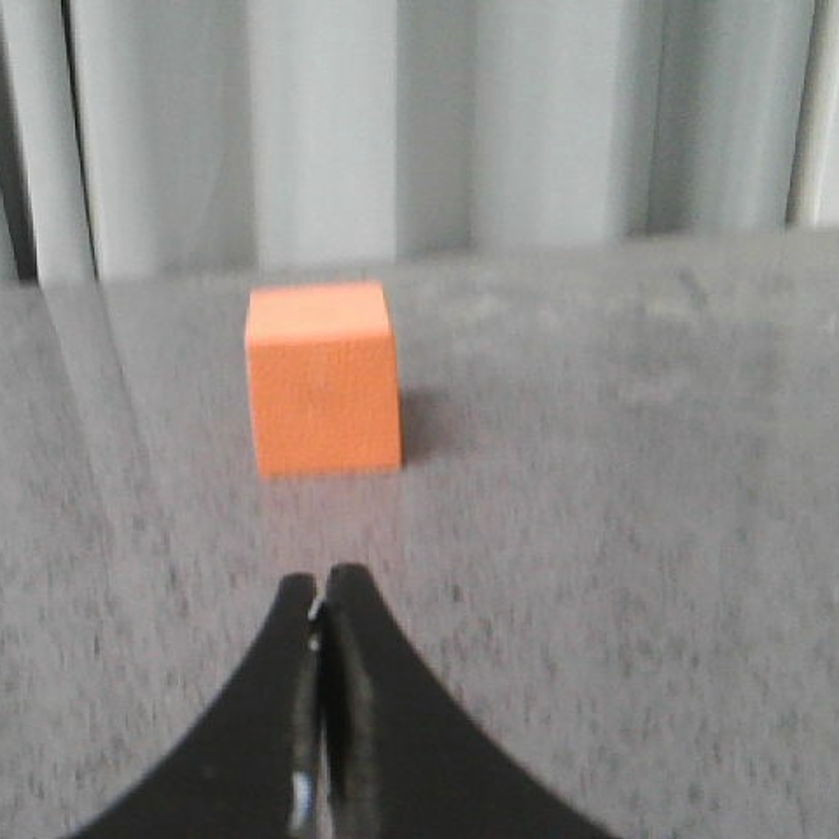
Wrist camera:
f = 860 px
Give the distance from the end effector fingertips to the orange cube. Answer in cm. Round it.
Approx. 22 cm
